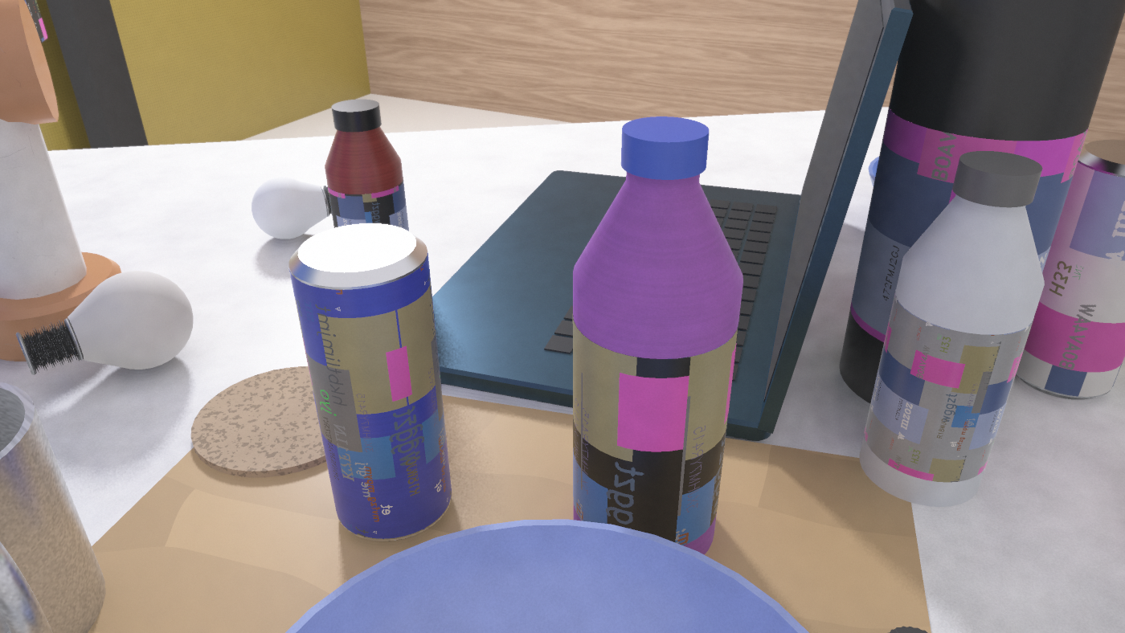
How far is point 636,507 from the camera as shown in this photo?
32.6 cm

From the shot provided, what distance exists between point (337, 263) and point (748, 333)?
27.5 centimetres

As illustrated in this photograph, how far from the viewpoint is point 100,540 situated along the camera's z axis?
1.200 ft

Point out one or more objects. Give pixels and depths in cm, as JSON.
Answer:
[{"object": "coaster", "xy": [261, 426], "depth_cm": 43.1}, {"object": "can", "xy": [1083, 284], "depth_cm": 42.1}]

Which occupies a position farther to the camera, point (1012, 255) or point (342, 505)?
point (342, 505)

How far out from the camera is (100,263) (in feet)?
1.75

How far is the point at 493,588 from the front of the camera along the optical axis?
30.2cm

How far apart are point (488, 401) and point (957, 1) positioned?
11.75 inches

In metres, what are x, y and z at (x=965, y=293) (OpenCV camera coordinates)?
(0.162, -0.009, 0.328)

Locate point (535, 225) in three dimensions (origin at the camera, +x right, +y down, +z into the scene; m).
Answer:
(-0.021, -0.071, 0.639)

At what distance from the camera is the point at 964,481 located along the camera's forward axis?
37.4 cm

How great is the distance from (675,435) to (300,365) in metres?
0.27

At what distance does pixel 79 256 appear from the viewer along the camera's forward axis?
1.679 feet

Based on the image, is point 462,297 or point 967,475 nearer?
point 967,475

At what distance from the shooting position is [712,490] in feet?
1.11

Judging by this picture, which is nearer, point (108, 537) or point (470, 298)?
point (108, 537)

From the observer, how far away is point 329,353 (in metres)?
0.31

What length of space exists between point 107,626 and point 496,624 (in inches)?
6.28
